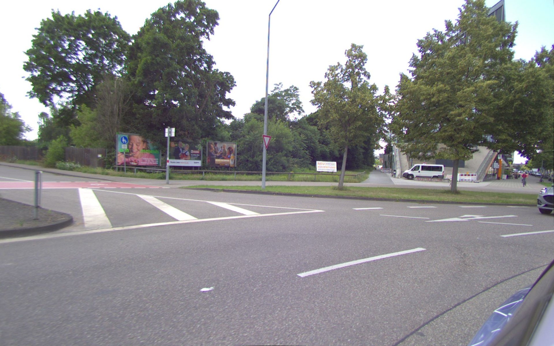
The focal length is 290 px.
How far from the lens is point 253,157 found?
32530mm

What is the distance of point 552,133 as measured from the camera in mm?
16694

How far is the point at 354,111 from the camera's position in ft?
56.3

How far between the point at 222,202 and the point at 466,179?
4039 centimetres

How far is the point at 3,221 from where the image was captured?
576cm

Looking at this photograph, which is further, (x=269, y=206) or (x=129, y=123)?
(x=129, y=123)

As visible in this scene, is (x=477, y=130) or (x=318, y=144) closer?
(x=477, y=130)

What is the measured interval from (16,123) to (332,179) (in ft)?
163

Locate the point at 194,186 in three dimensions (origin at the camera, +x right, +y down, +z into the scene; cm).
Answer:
(-452, 90, 1647)

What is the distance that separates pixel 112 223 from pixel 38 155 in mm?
33033

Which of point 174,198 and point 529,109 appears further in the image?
point 529,109

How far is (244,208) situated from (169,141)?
19951mm

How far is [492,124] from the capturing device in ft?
57.8

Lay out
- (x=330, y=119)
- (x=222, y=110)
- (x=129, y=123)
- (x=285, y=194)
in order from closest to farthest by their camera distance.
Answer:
(x=285, y=194) < (x=330, y=119) < (x=129, y=123) < (x=222, y=110)

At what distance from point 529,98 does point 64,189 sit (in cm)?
2465

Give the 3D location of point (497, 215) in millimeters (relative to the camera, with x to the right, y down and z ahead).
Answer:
(7869, 1535, 10061)

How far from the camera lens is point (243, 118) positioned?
1612 inches

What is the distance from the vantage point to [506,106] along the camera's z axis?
661 inches

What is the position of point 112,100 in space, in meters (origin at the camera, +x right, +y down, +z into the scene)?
(-13.49, -5.56, 23.96)

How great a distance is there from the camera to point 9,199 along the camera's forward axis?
8.48 metres

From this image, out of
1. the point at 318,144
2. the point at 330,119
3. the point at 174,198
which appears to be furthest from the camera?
the point at 318,144

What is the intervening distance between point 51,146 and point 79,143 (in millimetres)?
3947

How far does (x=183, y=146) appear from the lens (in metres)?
28.2
